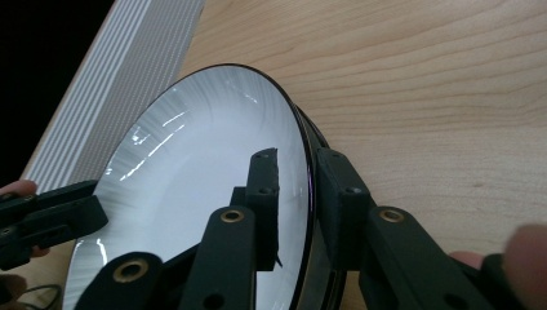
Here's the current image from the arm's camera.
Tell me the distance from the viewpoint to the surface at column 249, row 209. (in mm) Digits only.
71
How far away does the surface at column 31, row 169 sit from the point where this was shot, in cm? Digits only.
42.0
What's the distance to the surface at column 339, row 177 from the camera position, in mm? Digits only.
80
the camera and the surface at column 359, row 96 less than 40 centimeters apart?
yes
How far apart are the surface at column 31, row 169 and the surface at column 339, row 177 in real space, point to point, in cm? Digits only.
51.2
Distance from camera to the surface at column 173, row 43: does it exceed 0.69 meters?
no
